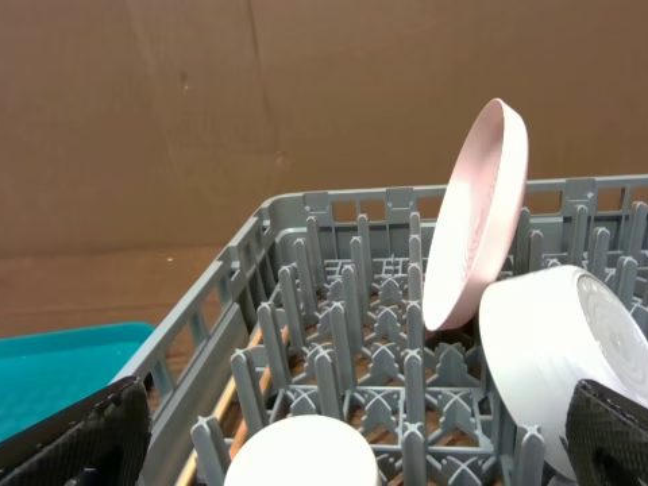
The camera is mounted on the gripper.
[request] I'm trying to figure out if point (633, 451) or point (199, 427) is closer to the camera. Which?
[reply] point (633, 451)
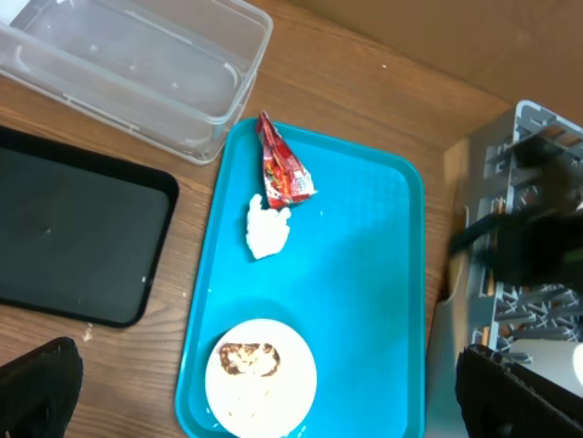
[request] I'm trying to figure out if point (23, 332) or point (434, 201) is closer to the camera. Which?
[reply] point (23, 332)
